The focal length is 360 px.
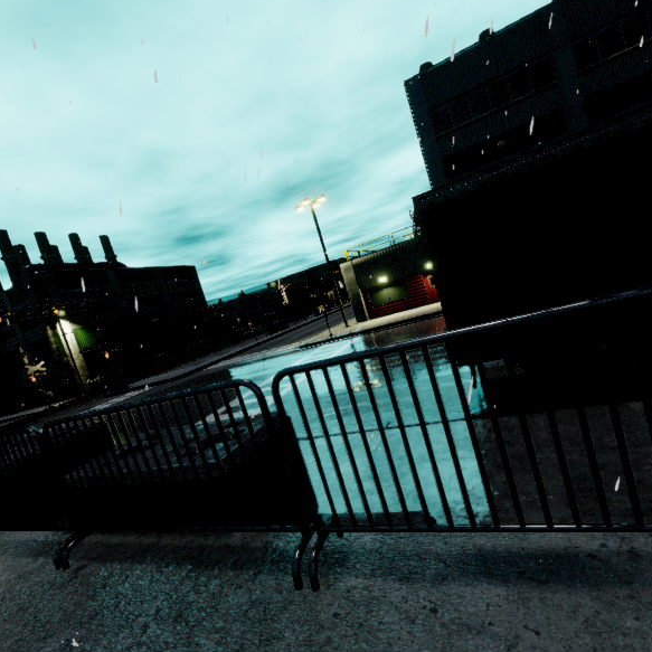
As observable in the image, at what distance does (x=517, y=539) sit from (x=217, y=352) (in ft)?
162

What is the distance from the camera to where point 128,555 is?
236cm

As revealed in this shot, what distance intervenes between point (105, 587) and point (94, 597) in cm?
7

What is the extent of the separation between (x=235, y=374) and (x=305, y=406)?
42.6 ft

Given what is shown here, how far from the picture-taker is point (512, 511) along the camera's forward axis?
145 inches

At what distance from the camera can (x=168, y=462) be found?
2.07 metres

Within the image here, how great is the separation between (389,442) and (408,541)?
177 inches

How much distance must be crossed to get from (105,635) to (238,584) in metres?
0.67

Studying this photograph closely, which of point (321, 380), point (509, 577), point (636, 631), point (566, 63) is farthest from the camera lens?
point (566, 63)

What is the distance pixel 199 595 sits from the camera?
1.79 metres

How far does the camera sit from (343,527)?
1.71 meters

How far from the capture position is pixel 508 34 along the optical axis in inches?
871

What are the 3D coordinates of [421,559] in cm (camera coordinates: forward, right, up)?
(162, 43, -107)

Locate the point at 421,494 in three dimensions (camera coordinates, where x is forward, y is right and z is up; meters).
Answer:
(1.53, 0.41, -0.73)

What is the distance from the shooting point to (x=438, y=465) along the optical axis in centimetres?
494

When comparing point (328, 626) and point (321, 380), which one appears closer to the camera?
point (328, 626)

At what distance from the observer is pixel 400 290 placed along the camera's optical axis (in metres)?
27.3

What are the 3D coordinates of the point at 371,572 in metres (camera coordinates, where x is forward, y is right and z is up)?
(1.63, 0.21, -1.14)

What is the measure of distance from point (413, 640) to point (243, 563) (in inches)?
41.1

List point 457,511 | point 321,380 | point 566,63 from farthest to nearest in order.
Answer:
point 566,63 → point 321,380 → point 457,511

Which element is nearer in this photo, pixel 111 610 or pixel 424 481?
pixel 111 610

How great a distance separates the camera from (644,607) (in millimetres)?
1166

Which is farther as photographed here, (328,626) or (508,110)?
(508,110)
